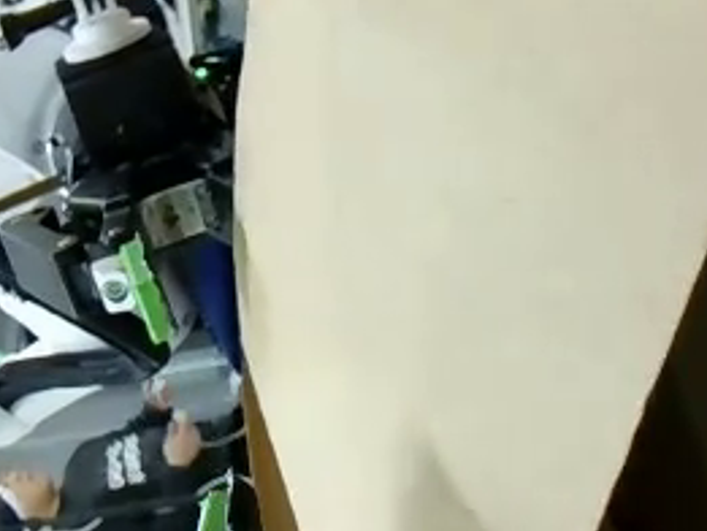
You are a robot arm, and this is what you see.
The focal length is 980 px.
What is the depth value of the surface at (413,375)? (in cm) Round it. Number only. 16
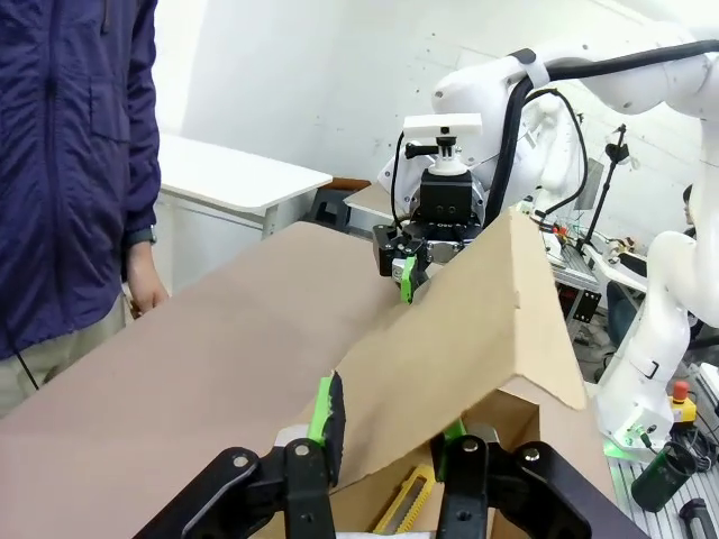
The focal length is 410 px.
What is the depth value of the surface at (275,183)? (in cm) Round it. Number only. 111
